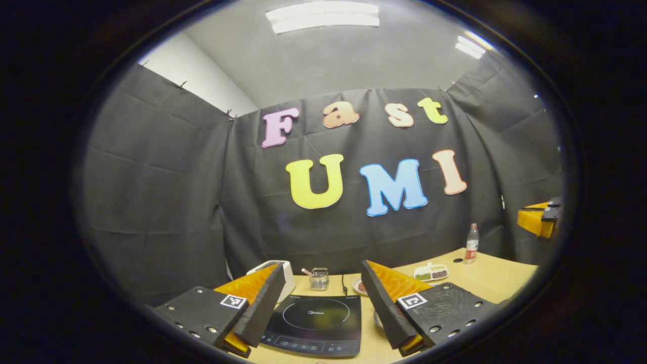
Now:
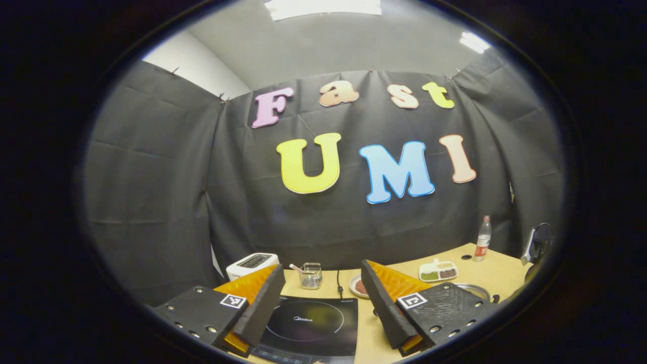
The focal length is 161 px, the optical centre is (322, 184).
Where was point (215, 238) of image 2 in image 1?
[229, 248]
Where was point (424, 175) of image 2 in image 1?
[417, 189]
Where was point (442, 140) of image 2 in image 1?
[434, 156]
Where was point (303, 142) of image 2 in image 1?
[310, 163]
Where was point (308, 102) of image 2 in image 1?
[313, 123]
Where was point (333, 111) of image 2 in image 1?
[336, 133]
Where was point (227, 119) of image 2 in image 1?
[237, 137]
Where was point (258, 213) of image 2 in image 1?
[270, 225]
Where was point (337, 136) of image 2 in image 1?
[340, 157]
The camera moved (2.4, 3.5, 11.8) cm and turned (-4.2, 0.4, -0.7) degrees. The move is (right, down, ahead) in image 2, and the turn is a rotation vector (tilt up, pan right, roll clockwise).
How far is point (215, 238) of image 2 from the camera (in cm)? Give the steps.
In image 1: (229, 248)
Lens distortion: too large to triangulate
Estimated depth ~ 80.6 cm
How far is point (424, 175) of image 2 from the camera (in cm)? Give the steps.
In image 1: (417, 189)
Lens distortion: too large to triangulate
Estimated depth ~ 76.1 cm
